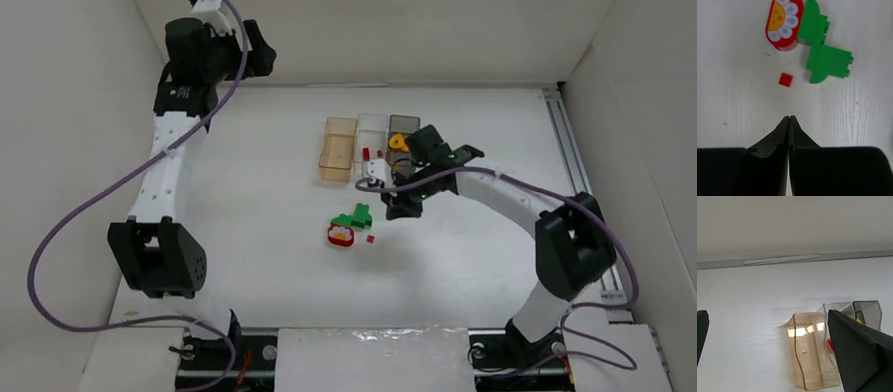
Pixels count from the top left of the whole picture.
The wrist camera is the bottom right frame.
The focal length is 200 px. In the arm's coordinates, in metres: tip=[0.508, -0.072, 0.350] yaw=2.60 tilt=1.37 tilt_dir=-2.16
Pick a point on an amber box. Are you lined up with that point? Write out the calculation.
Amber box: pixel (811, 356)
Where the gripper would land if it went straight down: (735, 368)
Offset right in the image ≈ 0.182 m
Offset up in the image ≈ 0.030 m
Image right, in the arm's axes = (cos(yaw), sin(yaw)) = (cos(2.60), sin(2.60)) = (-0.857, 0.516)
Image up, in the arm's axes = (-sin(yaw), cos(yaw)) = (-0.516, -0.857)
Move = offset right × image right + offset up × image up = 0.182 × (-0.857, 0.516) + 0.030 × (-0.516, -0.857) = (-0.171, 0.068) m
Target = tip + move = (0.508, -0.072) + (-0.171, 0.068) = (0.337, -0.004) m
Distance to move = √((-0.171)² + 0.068²) = 0.184 m
Lined up (within 0.02 m)? 0.184 ≥ 0.02, so no
